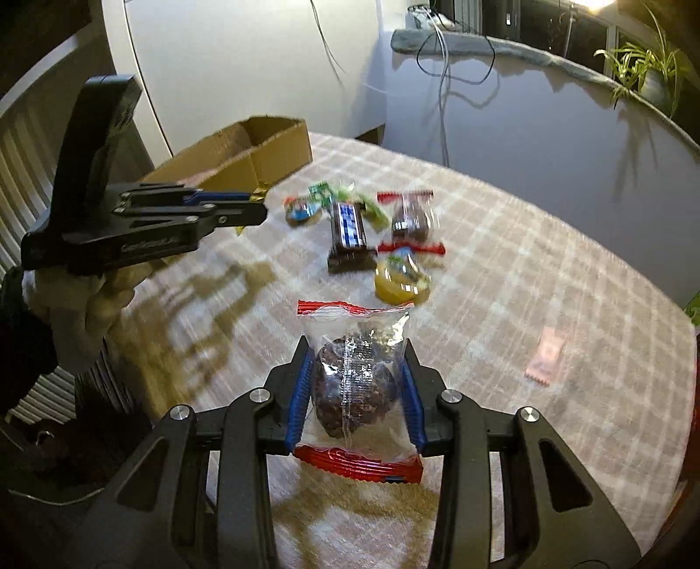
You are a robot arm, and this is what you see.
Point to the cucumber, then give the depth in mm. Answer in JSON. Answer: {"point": null, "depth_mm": null}
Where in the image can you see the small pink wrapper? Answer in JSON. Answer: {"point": [546, 357]}
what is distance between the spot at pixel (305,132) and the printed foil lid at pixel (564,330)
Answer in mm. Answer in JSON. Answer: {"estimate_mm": null}
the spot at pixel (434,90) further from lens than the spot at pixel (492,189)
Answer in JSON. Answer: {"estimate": true}
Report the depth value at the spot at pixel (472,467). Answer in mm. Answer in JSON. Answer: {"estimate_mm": 46}
